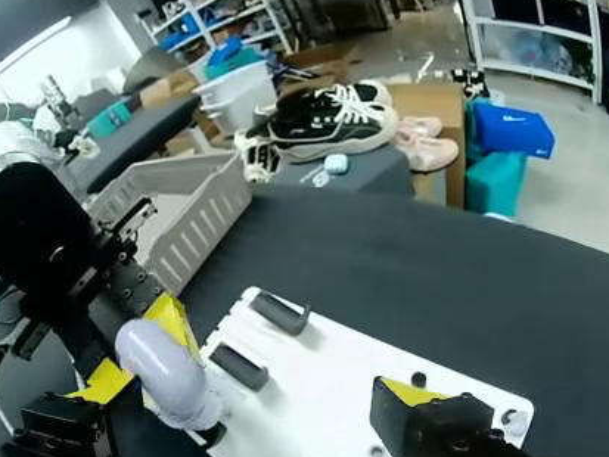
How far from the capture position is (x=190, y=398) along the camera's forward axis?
102mm

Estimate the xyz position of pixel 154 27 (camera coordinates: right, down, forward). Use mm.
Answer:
(-2306, -3495, 3977)

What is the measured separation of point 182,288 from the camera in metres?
0.37

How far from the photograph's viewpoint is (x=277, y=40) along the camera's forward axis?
10.519ft

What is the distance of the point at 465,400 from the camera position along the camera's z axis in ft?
0.22

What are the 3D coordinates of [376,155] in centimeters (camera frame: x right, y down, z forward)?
(16.2, -16.3, 66.7)

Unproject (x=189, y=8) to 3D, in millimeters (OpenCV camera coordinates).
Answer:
(-1337, -2968, 3135)

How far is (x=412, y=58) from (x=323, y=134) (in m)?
3.07

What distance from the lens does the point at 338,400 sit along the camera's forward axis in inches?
8.35

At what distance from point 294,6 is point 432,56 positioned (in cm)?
153.2

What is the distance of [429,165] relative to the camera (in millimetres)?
741

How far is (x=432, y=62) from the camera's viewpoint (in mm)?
2708

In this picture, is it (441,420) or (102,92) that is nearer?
(441,420)

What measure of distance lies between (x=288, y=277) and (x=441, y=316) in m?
0.16

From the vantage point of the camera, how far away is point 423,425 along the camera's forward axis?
6.4 centimetres

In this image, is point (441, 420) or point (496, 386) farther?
point (496, 386)

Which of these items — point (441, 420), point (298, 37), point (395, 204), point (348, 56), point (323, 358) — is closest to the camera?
point (441, 420)

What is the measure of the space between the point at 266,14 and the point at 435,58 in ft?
6.20

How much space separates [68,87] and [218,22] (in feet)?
7.92

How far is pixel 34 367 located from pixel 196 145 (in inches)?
50.33

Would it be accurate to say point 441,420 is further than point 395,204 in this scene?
No

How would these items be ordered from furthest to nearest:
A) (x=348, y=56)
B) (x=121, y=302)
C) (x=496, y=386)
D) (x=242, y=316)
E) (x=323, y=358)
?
(x=348, y=56) > (x=242, y=316) > (x=323, y=358) > (x=496, y=386) > (x=121, y=302)

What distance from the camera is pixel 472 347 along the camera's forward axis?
214mm
